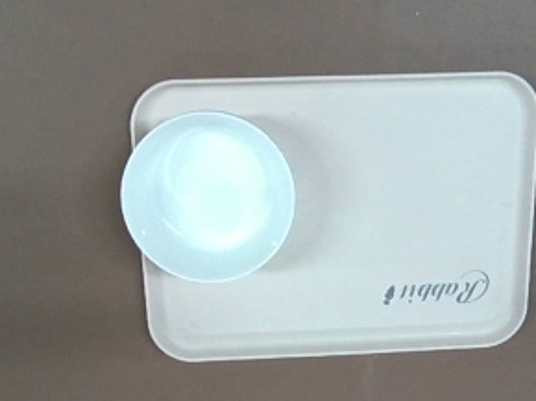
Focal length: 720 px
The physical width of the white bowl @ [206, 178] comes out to 11.9 centimetres.
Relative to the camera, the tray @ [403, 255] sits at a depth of 57.2 centimetres.
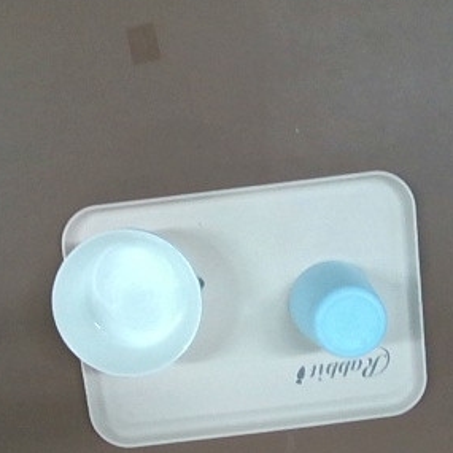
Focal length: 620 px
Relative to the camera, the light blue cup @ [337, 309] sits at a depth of 45.8 centimetres.
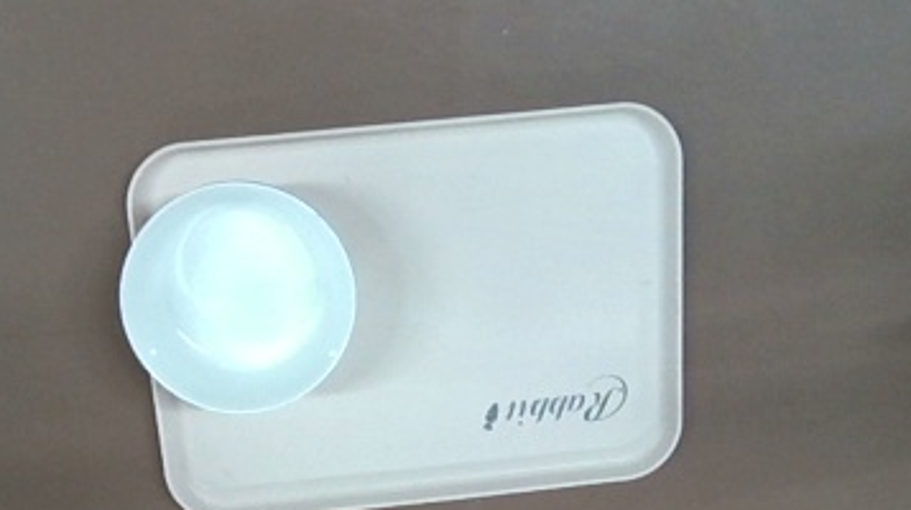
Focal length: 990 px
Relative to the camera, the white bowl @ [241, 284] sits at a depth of 53.8 centimetres.
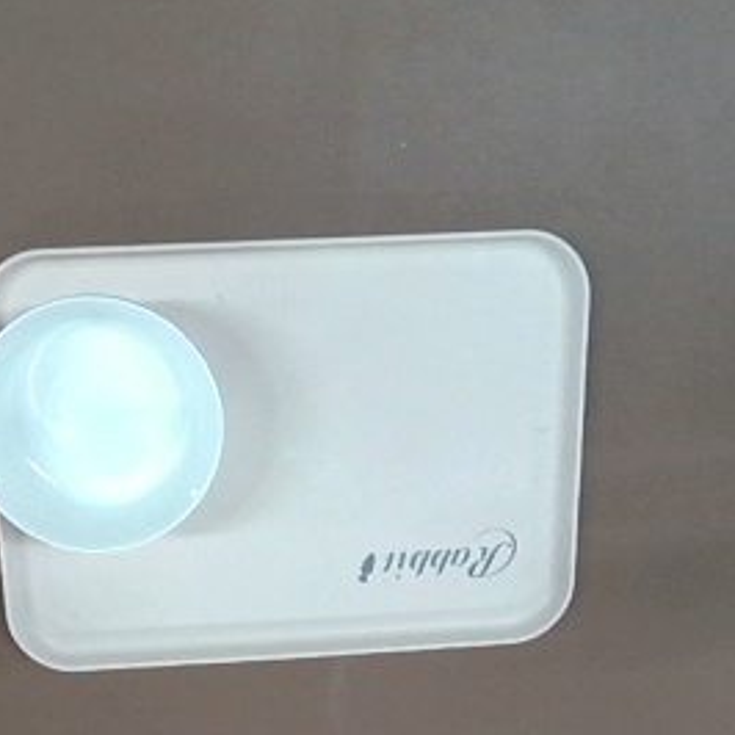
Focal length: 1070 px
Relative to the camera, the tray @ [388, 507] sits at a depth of 57.0 centimetres.
